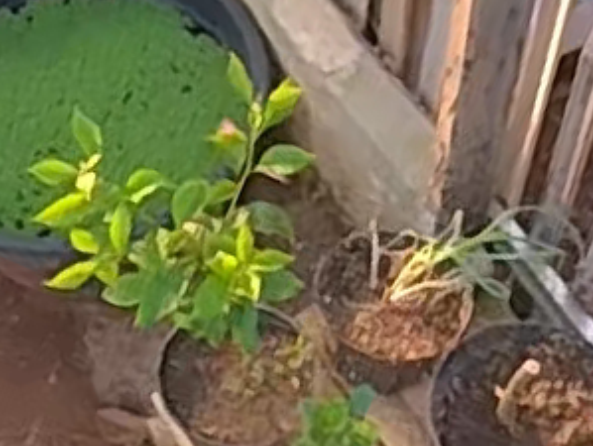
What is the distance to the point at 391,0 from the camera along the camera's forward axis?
1.64 meters

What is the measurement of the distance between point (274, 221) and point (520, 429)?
1.113 feet

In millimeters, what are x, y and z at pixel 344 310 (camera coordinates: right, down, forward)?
(54, 98, 1346)

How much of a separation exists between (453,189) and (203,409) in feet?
1.38

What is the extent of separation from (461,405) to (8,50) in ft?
3.14

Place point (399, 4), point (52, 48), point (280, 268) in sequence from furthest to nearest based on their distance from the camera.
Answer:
point (52, 48)
point (399, 4)
point (280, 268)

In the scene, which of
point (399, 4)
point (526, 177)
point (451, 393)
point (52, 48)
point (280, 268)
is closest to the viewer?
point (280, 268)

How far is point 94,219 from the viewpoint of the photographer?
1.14 metres

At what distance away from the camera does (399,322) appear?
1.35 metres

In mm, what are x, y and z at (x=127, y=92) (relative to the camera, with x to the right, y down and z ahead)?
(-250, -192, 1798)

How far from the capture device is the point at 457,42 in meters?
1.26

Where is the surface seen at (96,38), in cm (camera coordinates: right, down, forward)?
(-30.5, -27.9, 185.7)

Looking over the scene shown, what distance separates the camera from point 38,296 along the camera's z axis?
70.65 inches

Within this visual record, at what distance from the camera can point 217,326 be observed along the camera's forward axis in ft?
3.88

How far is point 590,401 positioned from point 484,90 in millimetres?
358

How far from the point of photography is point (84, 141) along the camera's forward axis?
1.15 metres

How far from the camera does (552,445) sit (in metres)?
1.24

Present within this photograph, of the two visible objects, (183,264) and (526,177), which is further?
(526,177)

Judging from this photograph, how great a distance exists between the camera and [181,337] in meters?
1.28

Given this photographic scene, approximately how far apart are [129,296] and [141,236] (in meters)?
0.06

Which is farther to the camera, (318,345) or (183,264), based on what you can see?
(318,345)

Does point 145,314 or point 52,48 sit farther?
point 52,48

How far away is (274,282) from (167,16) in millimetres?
835
